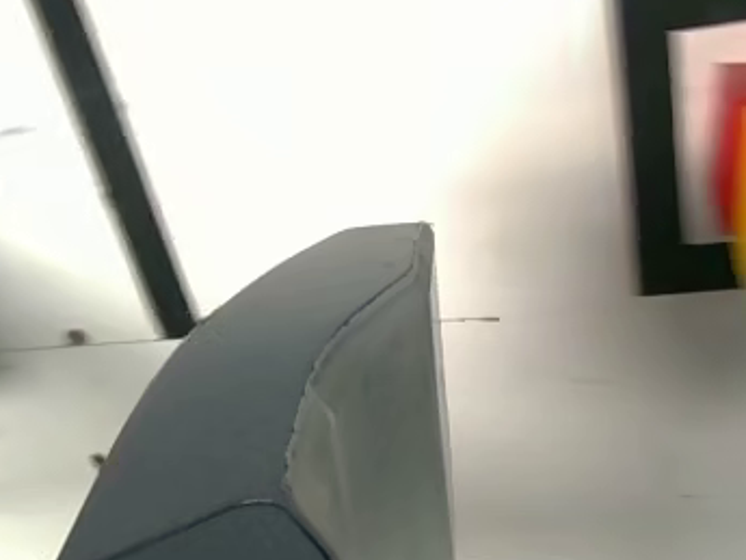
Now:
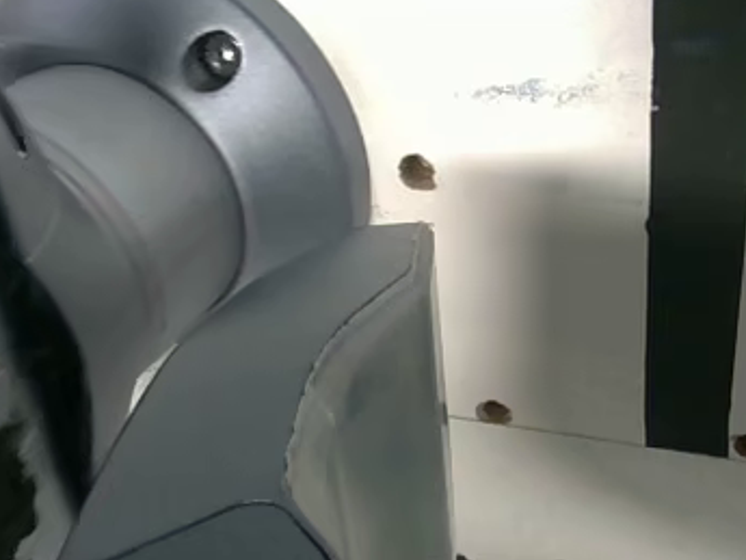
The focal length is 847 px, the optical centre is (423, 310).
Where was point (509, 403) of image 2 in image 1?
[83, 329]
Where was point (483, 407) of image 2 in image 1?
[71, 336]
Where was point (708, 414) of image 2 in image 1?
[186, 309]
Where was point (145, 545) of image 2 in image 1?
on the gripper
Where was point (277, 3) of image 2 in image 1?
out of view
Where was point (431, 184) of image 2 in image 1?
out of view
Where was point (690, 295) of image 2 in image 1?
[144, 234]
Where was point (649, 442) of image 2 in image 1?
[166, 336]
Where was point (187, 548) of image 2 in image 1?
on the gripper
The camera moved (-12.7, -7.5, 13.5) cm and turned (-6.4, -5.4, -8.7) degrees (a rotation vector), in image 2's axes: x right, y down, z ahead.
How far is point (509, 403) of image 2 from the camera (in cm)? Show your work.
In image 1: (83, 329)
Lens distortion: small
With the camera's turn undone = (83, 329) rotated by (6.4, 5.4, 8.7) degrees = (178, 191)
Shift in x = 178 − 509 = -331 px
Pixels from centre = 178 − 423 = -245 px
Depth = (focal length × move right − pixels from centre × move ahead) ÷ shift = (847 × (-12.7) − (-245) × 13.5) ÷ (-331) = (-10756.9 − (-3307.5)) ÷ (-331) = -7449.4 ÷ (-331) = 22.5 cm
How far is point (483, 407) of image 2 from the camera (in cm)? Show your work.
In image 1: (71, 336)
Lens distortion: small
With the camera's turn undone = (71, 336) rotated by (6.4, 5.4, 8.7) degrees = (166, 196)
Shift in x = 166 − 483 = -317 px
Pixels from centre = 166 − 423 = -257 px
Depth = (focal length × move right − pixels from centre × move ahead) ÷ shift = (847 × (-12.7) − (-257) × 13.5) ÷ (-317) = (-10756.9 − (-3469.5)) ÷ (-317) = -7287.4 ÷ (-317) = 23.0 cm
